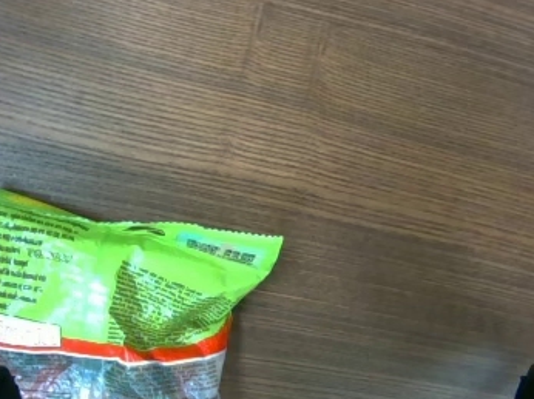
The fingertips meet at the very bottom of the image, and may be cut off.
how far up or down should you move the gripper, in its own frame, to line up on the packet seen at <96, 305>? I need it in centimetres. Move 5.4 centimetres down.
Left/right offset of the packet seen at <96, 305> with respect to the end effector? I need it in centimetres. Maybe 7.3 centimetres to the left.
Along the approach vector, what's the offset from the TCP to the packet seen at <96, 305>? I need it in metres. About 0.102 metres, forward only.
